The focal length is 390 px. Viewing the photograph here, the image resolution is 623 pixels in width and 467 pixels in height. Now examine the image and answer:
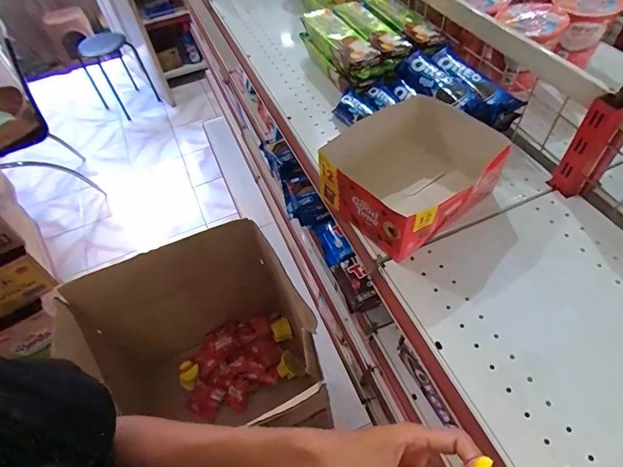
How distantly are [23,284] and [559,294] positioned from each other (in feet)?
4.988

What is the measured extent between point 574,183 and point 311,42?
1.717 feet

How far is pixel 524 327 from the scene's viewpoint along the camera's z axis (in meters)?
0.424

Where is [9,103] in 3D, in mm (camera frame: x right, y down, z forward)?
(-1291, -557, 1682)

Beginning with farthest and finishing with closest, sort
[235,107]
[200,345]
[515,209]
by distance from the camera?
[235,107] → [200,345] → [515,209]

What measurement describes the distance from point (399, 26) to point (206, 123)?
1.739 meters

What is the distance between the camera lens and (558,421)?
0.368 m

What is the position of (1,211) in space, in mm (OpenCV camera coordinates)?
(-888, -63, 1127)

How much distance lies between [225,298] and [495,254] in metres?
0.712

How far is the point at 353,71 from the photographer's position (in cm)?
65.6

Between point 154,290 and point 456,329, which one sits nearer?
point 456,329

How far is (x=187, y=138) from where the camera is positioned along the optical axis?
2.383m

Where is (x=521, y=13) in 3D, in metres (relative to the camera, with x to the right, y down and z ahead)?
(0.341, -0.357, 0.639)

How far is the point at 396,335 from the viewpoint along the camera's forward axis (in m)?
0.635

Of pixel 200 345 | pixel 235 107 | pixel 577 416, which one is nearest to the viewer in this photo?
pixel 577 416

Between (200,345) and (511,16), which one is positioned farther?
(200,345)

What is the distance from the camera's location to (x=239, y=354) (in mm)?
1027

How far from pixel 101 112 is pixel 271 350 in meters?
2.146

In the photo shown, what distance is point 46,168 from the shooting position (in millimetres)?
1966

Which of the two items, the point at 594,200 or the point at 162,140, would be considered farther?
the point at 162,140

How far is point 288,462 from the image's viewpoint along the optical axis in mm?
346

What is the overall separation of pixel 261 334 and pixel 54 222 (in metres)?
1.660

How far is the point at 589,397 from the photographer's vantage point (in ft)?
1.240
